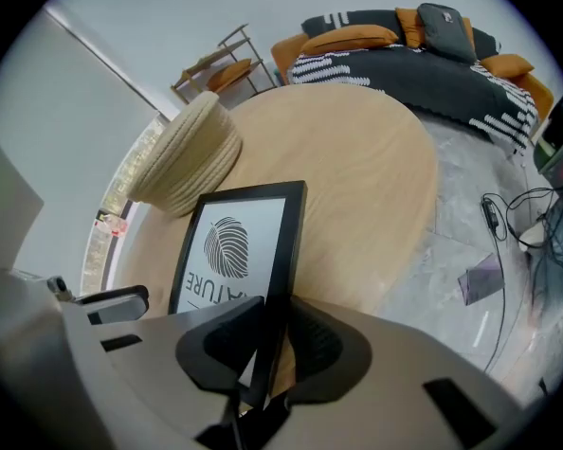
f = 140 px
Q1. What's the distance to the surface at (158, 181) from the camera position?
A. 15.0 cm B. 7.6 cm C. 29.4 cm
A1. A

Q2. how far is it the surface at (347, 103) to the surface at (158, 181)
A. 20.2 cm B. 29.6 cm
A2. B

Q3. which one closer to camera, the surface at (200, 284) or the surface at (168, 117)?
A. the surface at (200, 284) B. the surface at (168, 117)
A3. A

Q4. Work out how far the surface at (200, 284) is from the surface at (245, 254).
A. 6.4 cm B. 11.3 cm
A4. A

